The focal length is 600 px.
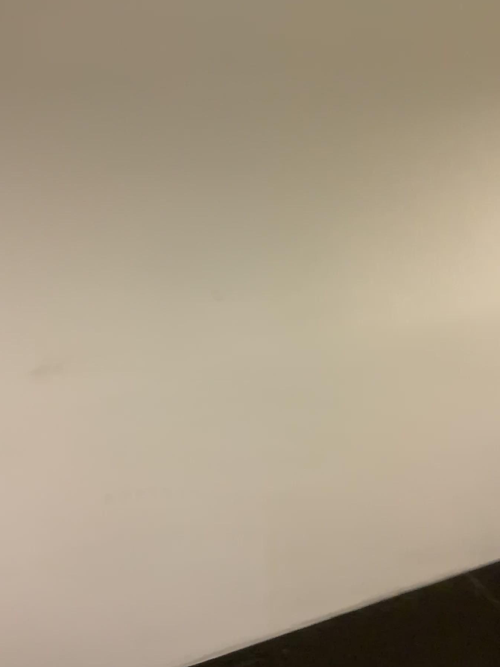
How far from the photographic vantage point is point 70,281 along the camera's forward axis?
121cm

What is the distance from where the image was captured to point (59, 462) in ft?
4.39

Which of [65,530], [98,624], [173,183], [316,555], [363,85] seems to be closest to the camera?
[173,183]

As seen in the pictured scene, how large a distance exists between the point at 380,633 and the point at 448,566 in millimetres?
313

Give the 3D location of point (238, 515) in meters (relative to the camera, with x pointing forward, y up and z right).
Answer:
(1.57, -0.48, -0.03)

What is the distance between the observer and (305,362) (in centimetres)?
149

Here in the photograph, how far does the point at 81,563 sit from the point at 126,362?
20.9 inches

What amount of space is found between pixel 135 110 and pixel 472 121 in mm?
774

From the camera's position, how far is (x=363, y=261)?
1.46 m

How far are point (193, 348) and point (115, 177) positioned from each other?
414mm

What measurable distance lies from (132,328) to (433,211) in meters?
0.77

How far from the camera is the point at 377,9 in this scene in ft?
4.01

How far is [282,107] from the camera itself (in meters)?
1.25

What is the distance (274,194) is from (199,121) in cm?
23

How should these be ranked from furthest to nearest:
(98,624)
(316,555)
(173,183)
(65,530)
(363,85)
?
(316,555) → (98,624) → (65,530) → (363,85) → (173,183)

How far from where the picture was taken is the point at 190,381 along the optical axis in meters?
1.39

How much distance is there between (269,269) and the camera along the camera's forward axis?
136cm

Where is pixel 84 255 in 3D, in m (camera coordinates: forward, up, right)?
(1.20, 0.16, -0.34)

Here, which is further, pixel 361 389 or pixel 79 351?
pixel 361 389

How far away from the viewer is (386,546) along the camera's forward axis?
181cm

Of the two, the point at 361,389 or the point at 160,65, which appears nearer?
the point at 160,65

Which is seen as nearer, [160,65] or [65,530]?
[160,65]

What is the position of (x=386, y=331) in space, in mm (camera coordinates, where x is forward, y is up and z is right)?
(1547, 6, 352)
